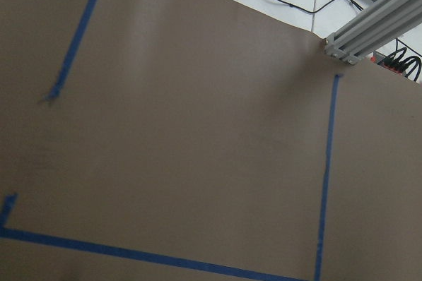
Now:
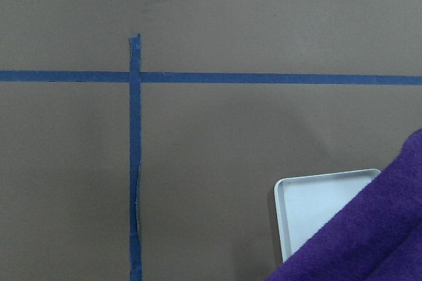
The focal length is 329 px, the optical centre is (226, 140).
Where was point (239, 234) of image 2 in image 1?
out of view
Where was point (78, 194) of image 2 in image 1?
out of view
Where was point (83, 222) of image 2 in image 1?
out of view
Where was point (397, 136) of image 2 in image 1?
out of view
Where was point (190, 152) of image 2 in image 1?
out of view
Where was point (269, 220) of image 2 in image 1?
out of view
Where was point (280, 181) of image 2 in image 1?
out of view
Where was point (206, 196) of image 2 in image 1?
out of view
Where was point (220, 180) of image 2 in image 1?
out of view
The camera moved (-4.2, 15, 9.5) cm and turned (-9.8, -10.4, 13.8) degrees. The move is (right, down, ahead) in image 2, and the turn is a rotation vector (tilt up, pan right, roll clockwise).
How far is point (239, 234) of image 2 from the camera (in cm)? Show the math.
Same point in image 1: out of view, so can't triangulate
Estimated depth ≈ 29.2 cm
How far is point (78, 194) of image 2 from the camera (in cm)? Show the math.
Same point in image 1: out of view, so can't triangulate
Estimated depth ≈ 27.7 cm
